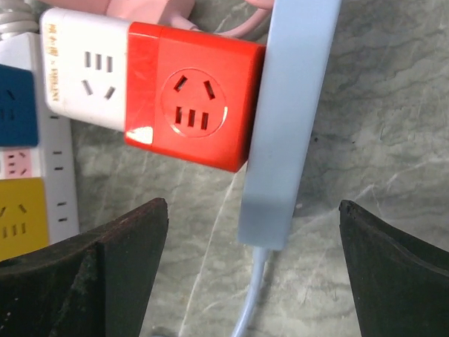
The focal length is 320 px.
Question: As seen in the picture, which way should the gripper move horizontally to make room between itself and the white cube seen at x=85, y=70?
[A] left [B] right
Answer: [B]

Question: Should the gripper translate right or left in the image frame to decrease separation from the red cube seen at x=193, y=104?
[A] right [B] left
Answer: [B]

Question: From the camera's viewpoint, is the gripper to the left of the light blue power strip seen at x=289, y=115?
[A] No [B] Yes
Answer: [B]

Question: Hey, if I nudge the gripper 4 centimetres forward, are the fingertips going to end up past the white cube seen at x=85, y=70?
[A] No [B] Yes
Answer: [A]

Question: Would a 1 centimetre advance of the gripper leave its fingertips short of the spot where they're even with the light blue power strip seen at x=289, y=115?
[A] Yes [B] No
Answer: [A]

